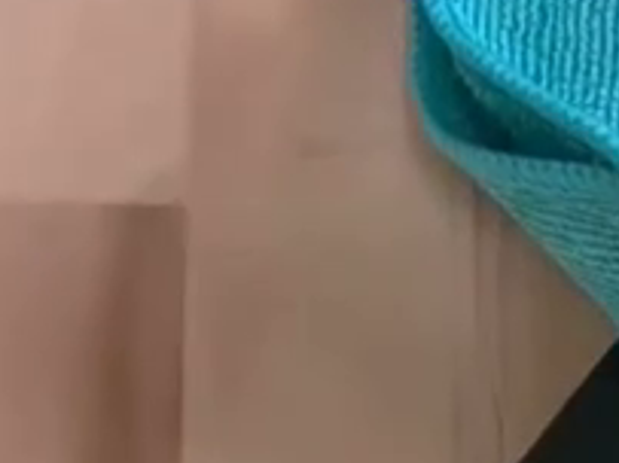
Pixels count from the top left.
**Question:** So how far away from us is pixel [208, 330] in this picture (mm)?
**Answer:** Roughly 137 mm

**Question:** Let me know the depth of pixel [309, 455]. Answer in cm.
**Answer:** Roughly 13.6 cm

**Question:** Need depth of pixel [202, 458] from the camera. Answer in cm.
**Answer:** Roughly 13.6 cm

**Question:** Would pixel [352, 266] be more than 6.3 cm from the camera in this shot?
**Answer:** Yep

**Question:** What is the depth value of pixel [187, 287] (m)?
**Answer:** Roughly 0.138 m

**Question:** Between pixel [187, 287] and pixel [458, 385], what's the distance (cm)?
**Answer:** Roughly 3.8 cm

